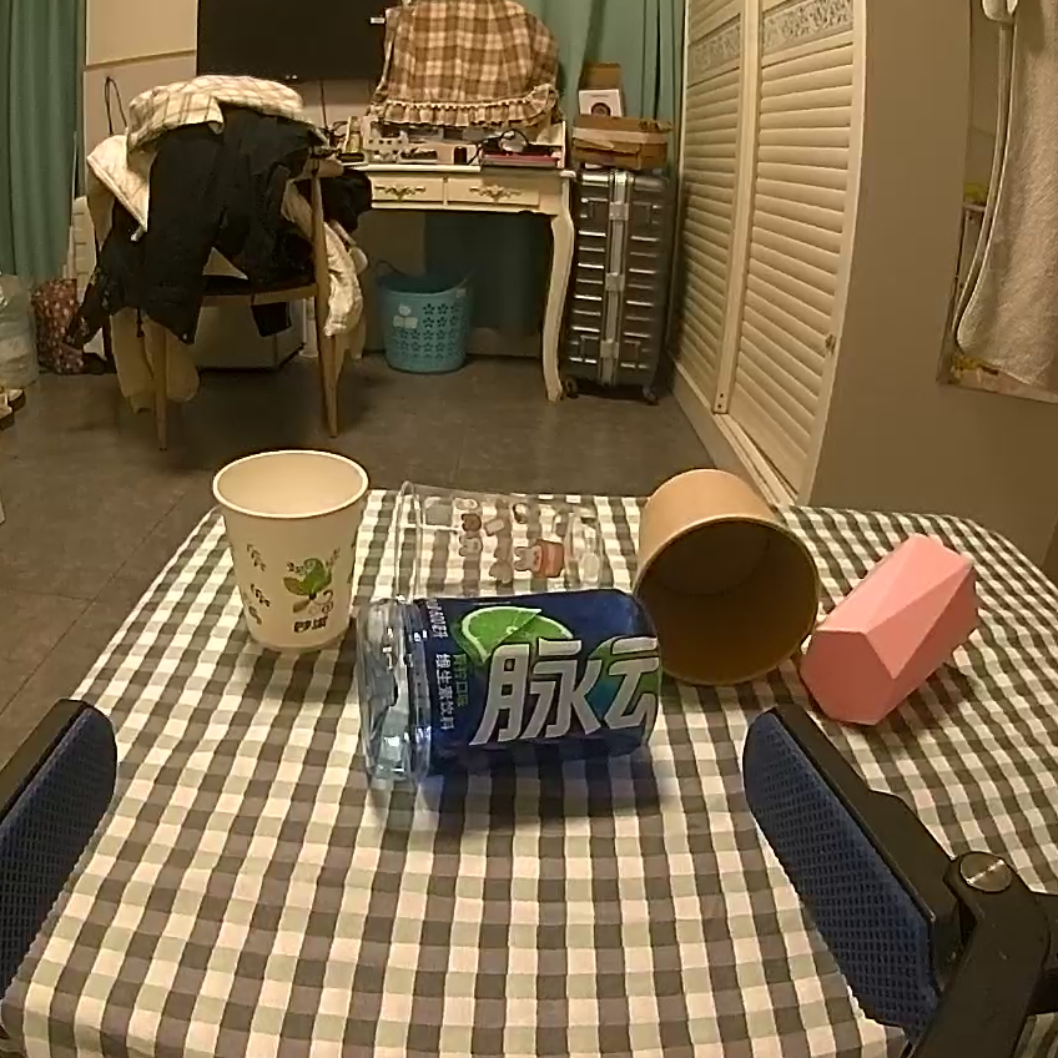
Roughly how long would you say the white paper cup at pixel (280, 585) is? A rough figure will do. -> 10 cm
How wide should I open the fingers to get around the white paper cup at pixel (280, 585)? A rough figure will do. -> 6 cm
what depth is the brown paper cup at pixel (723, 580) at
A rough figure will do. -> 37 cm
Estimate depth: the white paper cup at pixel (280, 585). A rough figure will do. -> 34 cm
